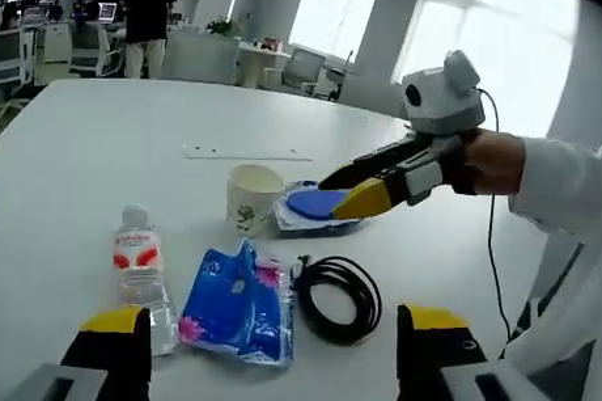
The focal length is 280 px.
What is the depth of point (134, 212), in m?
0.28
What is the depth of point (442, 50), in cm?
208.2
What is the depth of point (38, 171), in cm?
34.0
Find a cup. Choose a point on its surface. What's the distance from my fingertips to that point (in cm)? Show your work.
Where the fingertips would meet: pixel (268, 295), depth ≈ 12.4 cm
Cup: pixel (249, 214), depth ≈ 34.1 cm
Forward = object depth − fingertip depth = 34.1 − 12.4 = 21.7 cm
Right of the fingertips ≈ -2.8 cm
Down from the fingertips ≈ -1.9 cm
Total distance = √(forward² + right² + down²) = √(21.7² + (-2.8)² + (-1.9)²) = 22.0 cm
